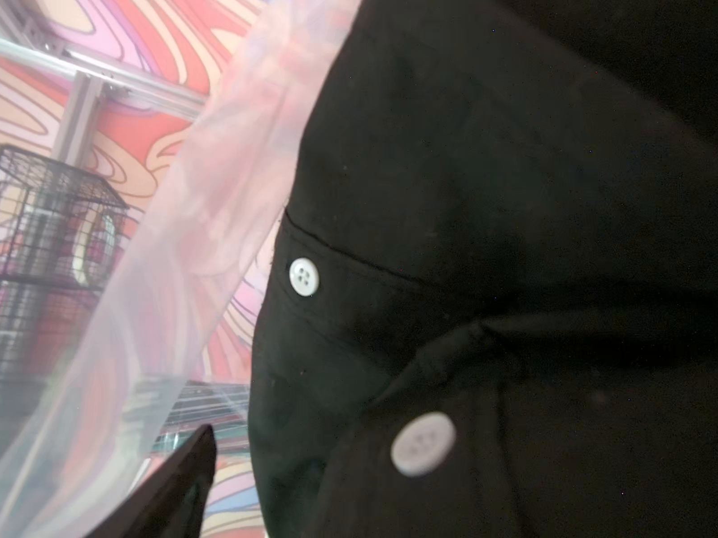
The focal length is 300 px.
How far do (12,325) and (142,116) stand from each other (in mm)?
335

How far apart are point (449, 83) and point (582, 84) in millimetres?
27

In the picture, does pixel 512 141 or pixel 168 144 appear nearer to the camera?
pixel 512 141

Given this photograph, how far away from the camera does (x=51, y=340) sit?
0.380 metres

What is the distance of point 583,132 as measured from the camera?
64mm

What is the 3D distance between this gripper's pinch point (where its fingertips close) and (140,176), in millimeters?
541

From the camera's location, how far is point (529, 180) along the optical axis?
0.070 metres

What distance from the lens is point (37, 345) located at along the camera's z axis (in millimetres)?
374

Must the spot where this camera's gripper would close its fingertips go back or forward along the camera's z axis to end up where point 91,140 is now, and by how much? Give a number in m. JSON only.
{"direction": "forward", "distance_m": 0.341}

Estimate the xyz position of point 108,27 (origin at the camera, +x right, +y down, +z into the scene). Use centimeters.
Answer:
(-35.0, -31.5, 39.9)

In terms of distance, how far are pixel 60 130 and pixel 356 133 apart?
56.2cm

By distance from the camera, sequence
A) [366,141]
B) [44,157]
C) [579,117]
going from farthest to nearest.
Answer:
[44,157] > [366,141] > [579,117]

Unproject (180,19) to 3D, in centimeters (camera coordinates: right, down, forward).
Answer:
(-23.1, -30.1, 37.5)

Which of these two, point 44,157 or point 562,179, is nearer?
point 562,179

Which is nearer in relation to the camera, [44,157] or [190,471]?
[190,471]

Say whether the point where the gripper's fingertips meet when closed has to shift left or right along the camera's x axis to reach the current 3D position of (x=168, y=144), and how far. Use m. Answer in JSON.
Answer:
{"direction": "left", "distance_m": 0.314}

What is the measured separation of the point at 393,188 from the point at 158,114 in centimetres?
57.0

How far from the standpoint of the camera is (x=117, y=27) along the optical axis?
0.396 meters

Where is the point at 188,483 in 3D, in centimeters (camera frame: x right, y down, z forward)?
(-4.6, 5.4, 7.8)

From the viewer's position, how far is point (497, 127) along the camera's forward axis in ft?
0.233

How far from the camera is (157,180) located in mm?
472

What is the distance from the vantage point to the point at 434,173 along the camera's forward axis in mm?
81

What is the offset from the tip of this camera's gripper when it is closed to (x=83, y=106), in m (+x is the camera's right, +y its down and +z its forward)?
(-0.407, -0.277, 0.330)

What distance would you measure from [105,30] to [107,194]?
213 mm

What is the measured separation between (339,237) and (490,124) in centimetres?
4.8

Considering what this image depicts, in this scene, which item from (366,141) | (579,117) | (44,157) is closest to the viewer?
(579,117)

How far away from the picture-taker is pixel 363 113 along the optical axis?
8.6 cm
